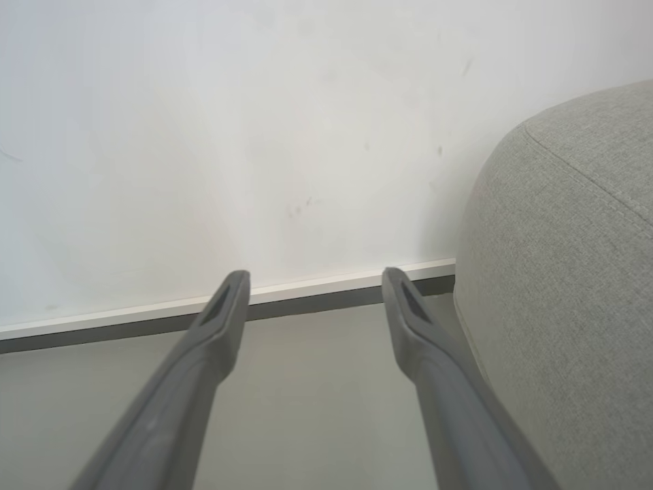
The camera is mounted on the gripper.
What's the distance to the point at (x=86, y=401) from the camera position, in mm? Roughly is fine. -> 524 mm.
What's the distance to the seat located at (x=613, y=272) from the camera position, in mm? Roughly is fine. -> 162 mm.
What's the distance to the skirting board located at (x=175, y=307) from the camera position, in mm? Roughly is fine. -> 565 mm.
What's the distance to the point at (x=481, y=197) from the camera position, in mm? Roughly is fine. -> 309 mm.
